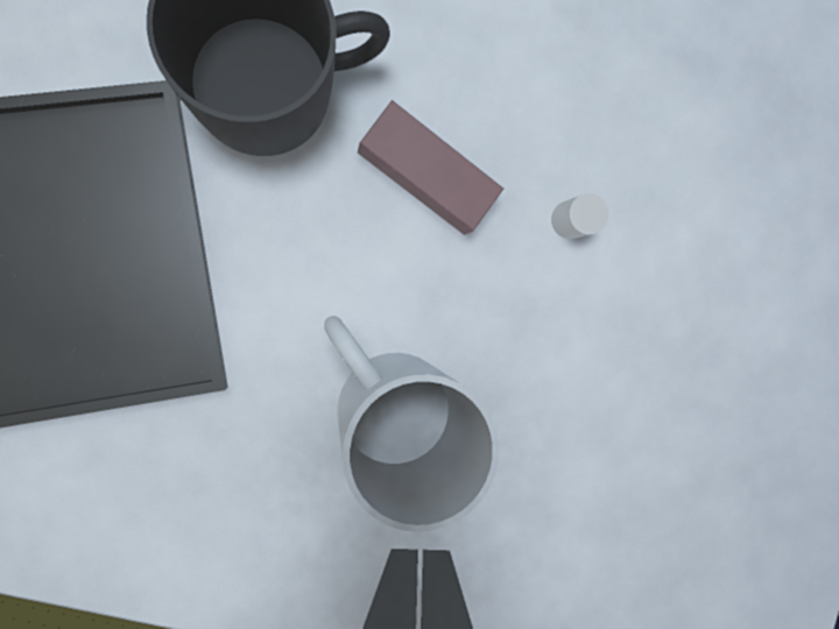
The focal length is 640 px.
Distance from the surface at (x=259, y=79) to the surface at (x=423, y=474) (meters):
0.245 meters
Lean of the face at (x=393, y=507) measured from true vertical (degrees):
0°
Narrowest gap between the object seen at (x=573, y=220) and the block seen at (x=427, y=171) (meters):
0.040 meters
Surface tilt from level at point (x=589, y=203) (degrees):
0°
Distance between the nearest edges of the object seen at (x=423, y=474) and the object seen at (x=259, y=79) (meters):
0.096 meters
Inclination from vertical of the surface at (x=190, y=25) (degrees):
2°
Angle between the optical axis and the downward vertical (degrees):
9°
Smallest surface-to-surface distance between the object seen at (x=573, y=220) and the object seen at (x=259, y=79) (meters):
0.136 meters
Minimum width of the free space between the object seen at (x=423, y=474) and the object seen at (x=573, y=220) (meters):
0.115 meters
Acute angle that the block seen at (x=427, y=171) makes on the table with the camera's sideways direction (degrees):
36°
